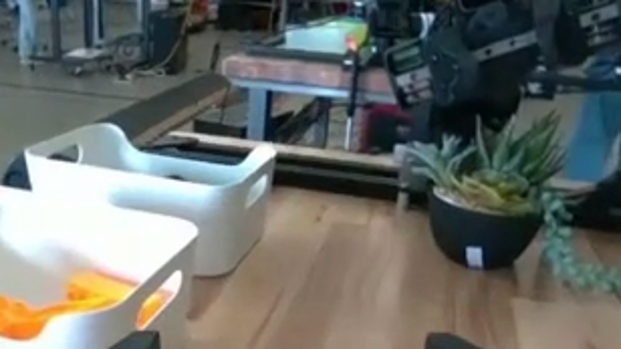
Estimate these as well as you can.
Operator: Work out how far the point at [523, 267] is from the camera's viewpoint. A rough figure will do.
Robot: 0.59 metres
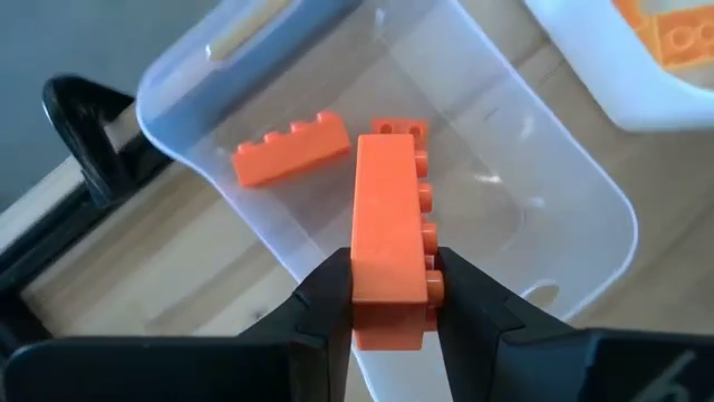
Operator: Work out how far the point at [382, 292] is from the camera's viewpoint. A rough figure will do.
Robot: 0.09 metres
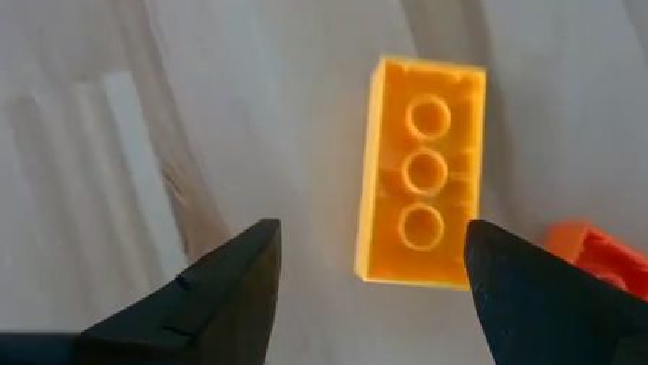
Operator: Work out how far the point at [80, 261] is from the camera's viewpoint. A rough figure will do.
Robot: 0.14 metres
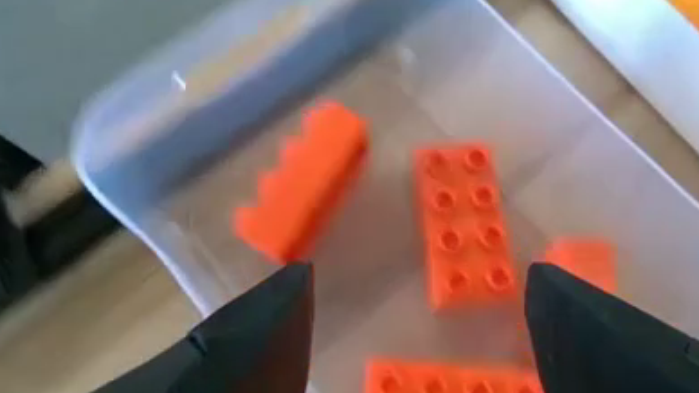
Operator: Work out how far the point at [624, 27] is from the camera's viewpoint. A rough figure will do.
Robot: 0.25 metres
